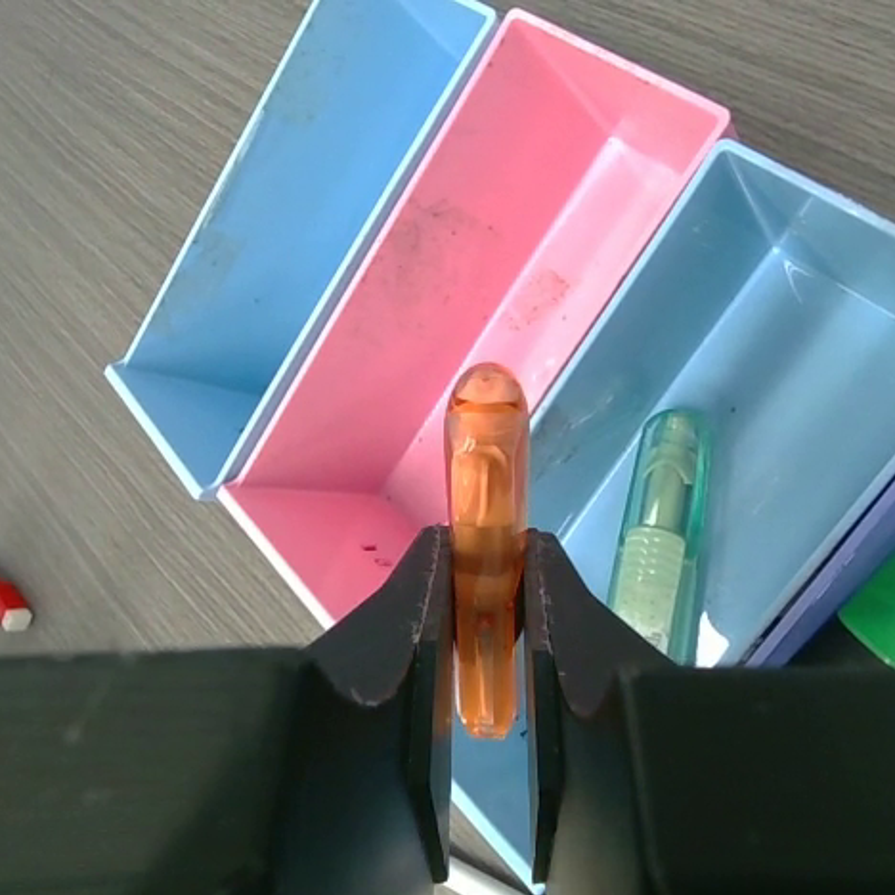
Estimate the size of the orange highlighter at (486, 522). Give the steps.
Real span: about 6.3 cm
Endpoints: (486, 364), (486, 737)
Span in the image = 737 - 364 = 373 px
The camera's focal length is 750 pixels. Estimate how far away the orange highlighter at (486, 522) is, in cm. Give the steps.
Distance from the camera = focal length * real span / span in the image = 750 * 6.3 / 373 = 12.7 cm
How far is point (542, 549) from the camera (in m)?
0.128
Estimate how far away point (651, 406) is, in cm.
23.8
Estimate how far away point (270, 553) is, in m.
0.220
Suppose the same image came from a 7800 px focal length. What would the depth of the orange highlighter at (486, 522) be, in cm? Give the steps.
Distance from the camera = focal length * real span / span in the image = 7800 * 6.3 / 373 = 131.7 cm
